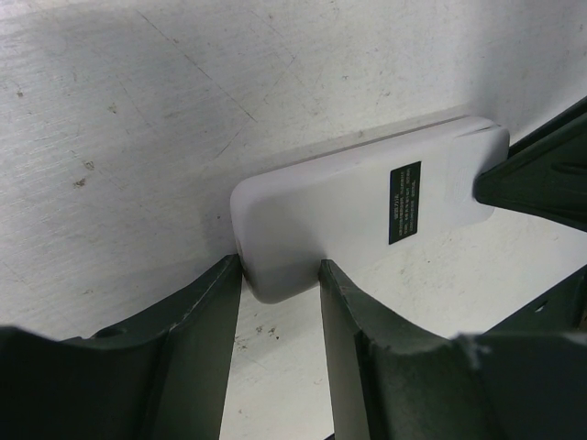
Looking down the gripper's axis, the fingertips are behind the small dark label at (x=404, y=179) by 3.0 cm.
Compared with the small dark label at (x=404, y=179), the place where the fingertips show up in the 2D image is lower.
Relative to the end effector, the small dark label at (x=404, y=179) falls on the right.
